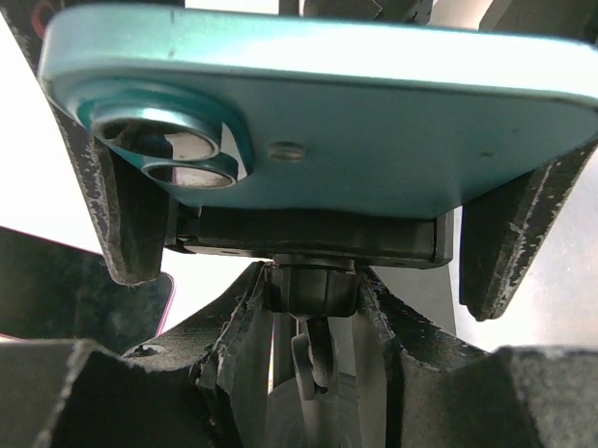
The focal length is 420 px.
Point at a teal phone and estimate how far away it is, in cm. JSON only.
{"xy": [273, 112], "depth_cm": 6.2}
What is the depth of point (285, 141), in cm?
7.2
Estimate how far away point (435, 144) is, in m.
0.070
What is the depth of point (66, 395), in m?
0.032
